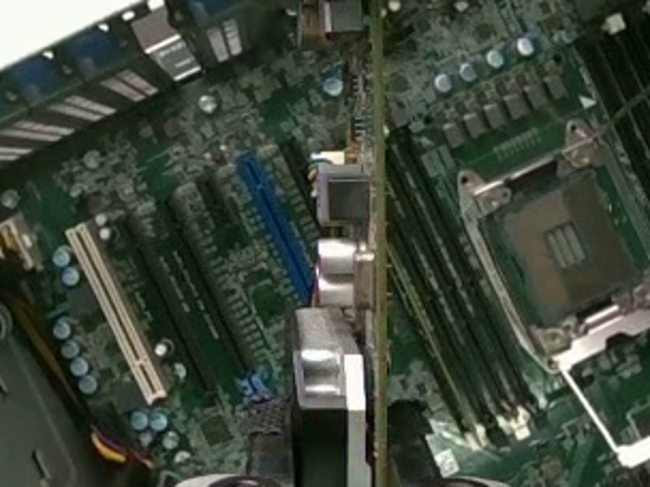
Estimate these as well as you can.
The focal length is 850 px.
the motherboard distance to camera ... 386 millimetres
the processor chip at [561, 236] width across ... 47 millimetres
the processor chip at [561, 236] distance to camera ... 387 millimetres
